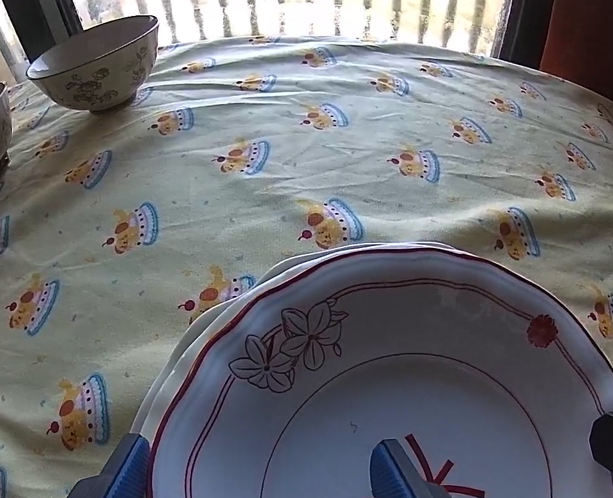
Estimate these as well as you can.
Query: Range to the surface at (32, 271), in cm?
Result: 20.3 cm.
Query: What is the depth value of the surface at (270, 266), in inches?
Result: 8.0 in.
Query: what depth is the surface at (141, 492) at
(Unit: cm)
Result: 8.6 cm.
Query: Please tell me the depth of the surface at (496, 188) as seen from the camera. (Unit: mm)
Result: 249 mm.
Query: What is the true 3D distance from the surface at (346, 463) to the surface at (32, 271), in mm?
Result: 213 mm.
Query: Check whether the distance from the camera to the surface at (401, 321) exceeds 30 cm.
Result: No.
